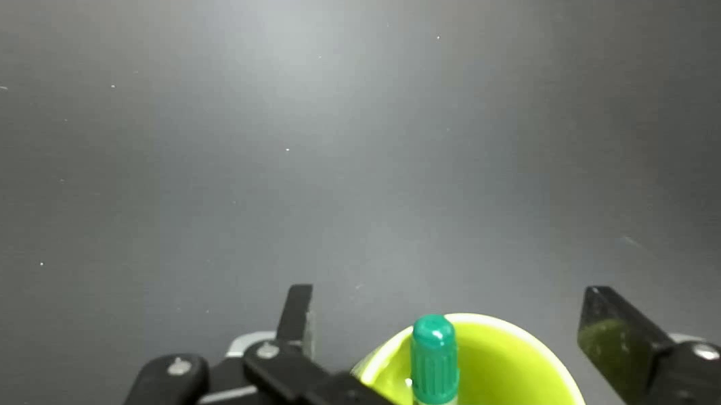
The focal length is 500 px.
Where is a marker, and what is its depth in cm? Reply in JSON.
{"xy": [434, 340], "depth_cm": 16.1}
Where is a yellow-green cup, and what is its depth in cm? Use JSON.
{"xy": [515, 376], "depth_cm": 19.6}
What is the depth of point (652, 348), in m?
0.12
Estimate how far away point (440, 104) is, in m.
0.32
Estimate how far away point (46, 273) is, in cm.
26.1
